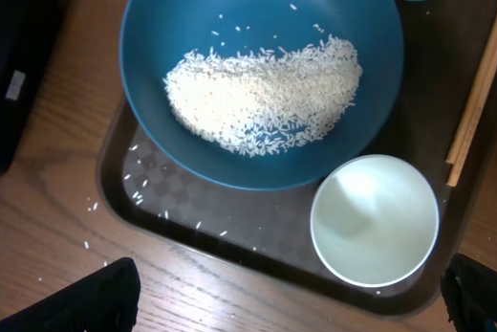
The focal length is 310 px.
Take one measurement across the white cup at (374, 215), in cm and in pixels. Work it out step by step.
Actual span ≈ 7.7 cm
Endpoints: (374, 155), (374, 286)
Apparent span = 286 - 155 = 131 px
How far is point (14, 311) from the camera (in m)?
0.260
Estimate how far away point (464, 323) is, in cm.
8.4
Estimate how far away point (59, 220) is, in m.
0.262
